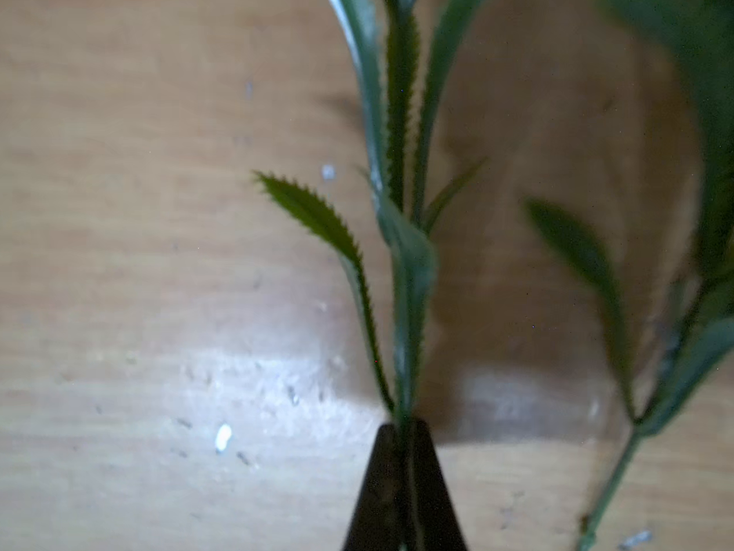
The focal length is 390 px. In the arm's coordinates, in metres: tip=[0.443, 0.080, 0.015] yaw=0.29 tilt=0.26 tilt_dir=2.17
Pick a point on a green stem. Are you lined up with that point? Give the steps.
Green stem: at (589, 523)
Going straight down, the gripper lands at: (392, 434)
Gap right in the image ≈ 0.050 m
Gap up in the image ≈ -0.021 m
Image right, in the arm's axes = (cos(yaw), sin(yaw)) = (cos(0.29), sin(0.29)) = (0.958, 0.286)
Image up, in the arm's axes = (-sin(yaw), cos(yaw)) = (-0.286, 0.958)
Move = gap right · image right + gap up · image up = 0.050 · (0.958, 0.286) + (-0.021) · (-0.286, 0.958) = (0.054, -0.006) m
Goal = tip + move = (0.443, 0.080) + (0.054, -0.006) = (0.497, 0.074) m
Distance to move = √(0.054² + (-0.006)²) = 0.054 m
Lined up (within 0.02 m)? 0.054 ≥ 0.02, so no
